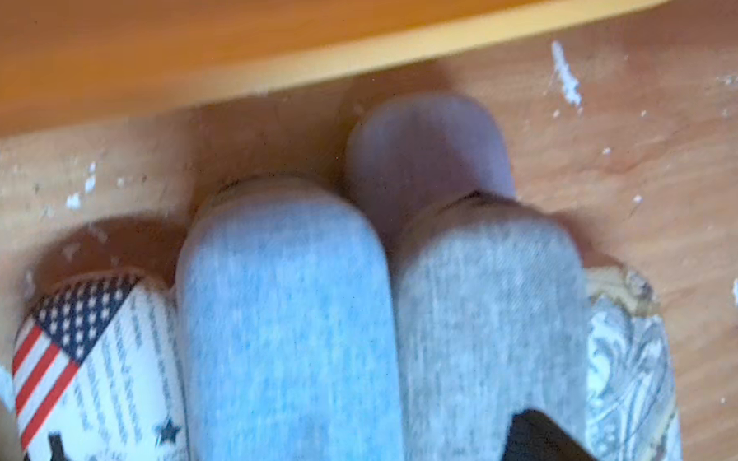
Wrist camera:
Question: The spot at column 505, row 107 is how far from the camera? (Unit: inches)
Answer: 10 inches

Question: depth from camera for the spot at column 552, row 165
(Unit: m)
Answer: 0.27 metres

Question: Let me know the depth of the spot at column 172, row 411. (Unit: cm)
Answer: 18 centimetres

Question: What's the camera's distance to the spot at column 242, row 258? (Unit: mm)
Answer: 149 millimetres

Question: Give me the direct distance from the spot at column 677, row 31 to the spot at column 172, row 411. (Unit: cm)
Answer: 27 centimetres

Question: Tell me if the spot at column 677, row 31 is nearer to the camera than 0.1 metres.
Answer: no

